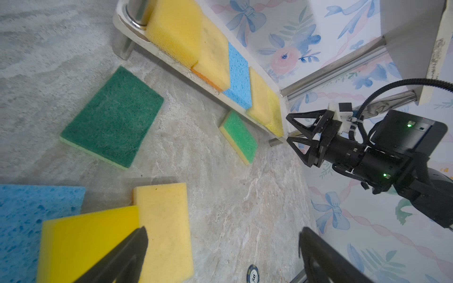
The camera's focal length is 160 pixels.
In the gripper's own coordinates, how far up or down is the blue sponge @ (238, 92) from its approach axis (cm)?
Up: 3.6 centimeters
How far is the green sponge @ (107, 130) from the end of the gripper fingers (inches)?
About 6.9 inches
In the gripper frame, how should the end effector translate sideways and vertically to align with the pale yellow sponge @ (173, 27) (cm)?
Left: 6.0 centimeters / up: 12.3 centimeters
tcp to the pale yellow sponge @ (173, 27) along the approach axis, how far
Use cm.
About 18.5 centimeters
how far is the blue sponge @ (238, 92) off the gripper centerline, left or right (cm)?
Right: 3.3 centimeters
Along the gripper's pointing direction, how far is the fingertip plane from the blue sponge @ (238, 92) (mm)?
About 254 millimeters
